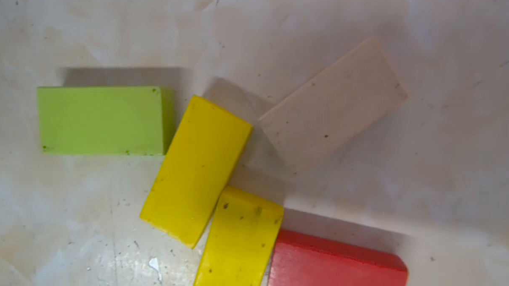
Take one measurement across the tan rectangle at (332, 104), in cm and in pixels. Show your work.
Real span ~ 3.1 cm
Edge pixels: (313, 77), (354, 136)
Span in pixels = sqrt((354 - 313)**2 + (136 - 77)**2) = 72 px
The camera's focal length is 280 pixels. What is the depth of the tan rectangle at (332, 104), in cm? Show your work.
Depth = focal length * real span / span in pixels = 280 * 3.1 / 72 = 12.1 cm
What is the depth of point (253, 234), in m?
0.13
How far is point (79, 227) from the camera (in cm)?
15.3
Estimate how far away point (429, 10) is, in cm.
13.1
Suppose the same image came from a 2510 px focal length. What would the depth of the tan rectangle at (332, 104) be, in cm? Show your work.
Depth = focal length * real span / span in pixels = 2510 * 3.1 / 72 = 108.1 cm
